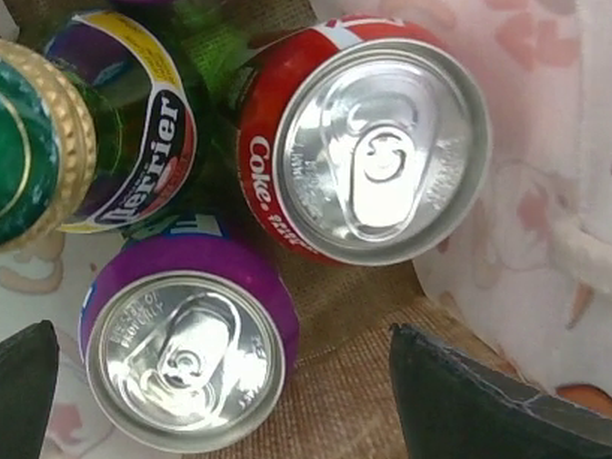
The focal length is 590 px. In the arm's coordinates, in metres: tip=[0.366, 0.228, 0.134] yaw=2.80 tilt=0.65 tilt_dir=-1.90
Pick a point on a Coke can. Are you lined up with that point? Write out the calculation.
Coke can: at (386, 157)
Spot straight below the gripper: (221, 340)
Offset right in the image ≈ 0.039 m
Offset up in the image ≈ 0.047 m
Image right, in the arm's axes = (cos(yaw), sin(yaw)) = (cos(2.80), sin(2.80)) = (-0.942, 0.335)
Image up, in the arm's axes = (-sin(yaw), cos(yaw)) = (-0.335, -0.942)
Move = offset right × image right + offset up × image up = 0.039 × (-0.942, 0.335) + 0.047 × (-0.335, -0.942) = (-0.052, -0.031) m
New position = tip + move = (0.366, 0.228) + (-0.052, -0.031) = (0.314, 0.197) m
Distance to move = √((-0.052)² + (-0.031)²) = 0.061 m
Lined up (within 0.02 m)? 0.061 ≥ 0.02, so no
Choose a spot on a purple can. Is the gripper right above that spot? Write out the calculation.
Purple can: at (186, 362)
Spot straight below the gripper: (221, 340)
Offset right in the image ≈ -0.010 m
Offset up in the image ≈ -0.006 m
Image right, in the arm's axes = (cos(yaw), sin(yaw)) = (cos(2.80), sin(2.80)) = (-0.942, 0.335)
Image up, in the arm's axes = (-sin(yaw), cos(yaw)) = (-0.335, -0.942)
Move = offset right × image right + offset up × image up = -0.010 × (-0.942, 0.335) + (-0.006) × (-0.335, -0.942) = (0.011, 0.002) m
New position = tip + move = (0.366, 0.228) + (0.011, 0.002) = (0.377, 0.230) m
Distance to move = √(0.011² + 0.002²) = 0.011 m
Lined up (within 0.02 m)? 0.011 < 0.02, so yes
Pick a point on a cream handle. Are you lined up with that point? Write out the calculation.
Cream handle: at (596, 265)
Spot straight below the gripper: (221, 340)
Offset right in the image ≈ 0.080 m
Offset up in the image ≈ 0.025 m
Image right, in the arm's axes = (cos(yaw), sin(yaw)) = (cos(2.80), sin(2.80)) = (-0.942, 0.335)
Image up, in the arm's axes = (-sin(yaw), cos(yaw)) = (-0.335, -0.942)
Move = offset right × image right + offset up × image up = 0.080 × (-0.942, 0.335) + 0.025 × (-0.335, -0.942) = (-0.084, 0.003) m
New position = tip + move = (0.366, 0.228) + (-0.084, 0.003) = (0.282, 0.231) m
Distance to move = √((-0.084)² + 0.003²) = 0.084 m
Lined up (within 0.02 m)? 0.084 ≥ 0.02, so no
